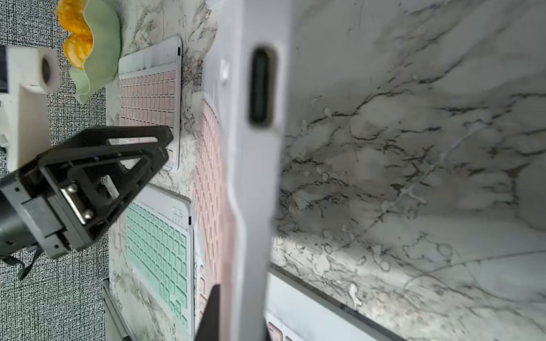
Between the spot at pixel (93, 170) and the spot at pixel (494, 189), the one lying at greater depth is the spot at pixel (93, 170).
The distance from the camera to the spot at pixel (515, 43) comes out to 11.0 cm.
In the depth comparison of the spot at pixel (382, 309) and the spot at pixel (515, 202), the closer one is the spot at pixel (515, 202).
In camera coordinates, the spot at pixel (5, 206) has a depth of 16.8 cm.
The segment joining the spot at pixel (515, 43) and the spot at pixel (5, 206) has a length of 28.7 cm.
